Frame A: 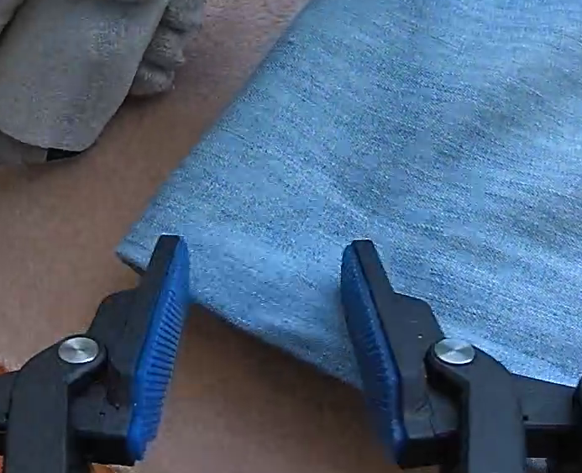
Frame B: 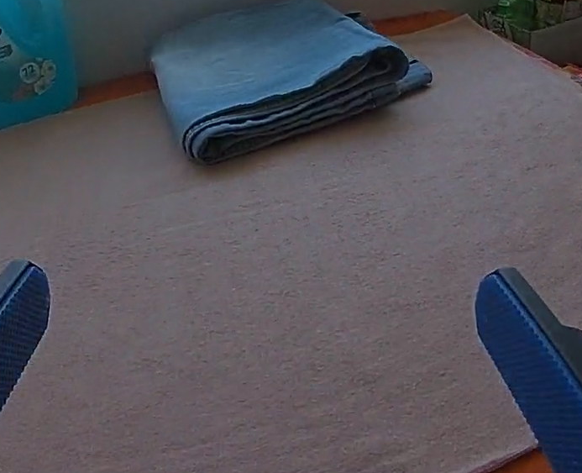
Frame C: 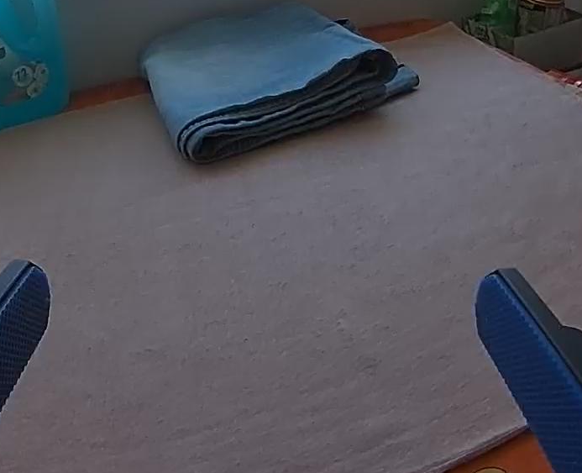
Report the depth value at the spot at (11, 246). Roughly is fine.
About 375 millimeters
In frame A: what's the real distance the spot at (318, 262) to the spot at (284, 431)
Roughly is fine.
About 47 millimeters
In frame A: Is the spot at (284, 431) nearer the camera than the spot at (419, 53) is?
Yes
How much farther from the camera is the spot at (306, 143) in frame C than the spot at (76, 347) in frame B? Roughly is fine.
161 millimeters
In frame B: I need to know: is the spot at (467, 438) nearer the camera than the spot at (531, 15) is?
Yes
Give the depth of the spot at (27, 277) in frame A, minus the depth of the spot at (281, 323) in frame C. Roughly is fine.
-137 millimeters
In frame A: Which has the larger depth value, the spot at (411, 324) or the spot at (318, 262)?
The spot at (318, 262)
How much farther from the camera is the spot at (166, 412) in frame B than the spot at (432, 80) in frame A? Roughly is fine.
99 millimeters
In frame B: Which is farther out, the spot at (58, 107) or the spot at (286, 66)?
The spot at (58, 107)
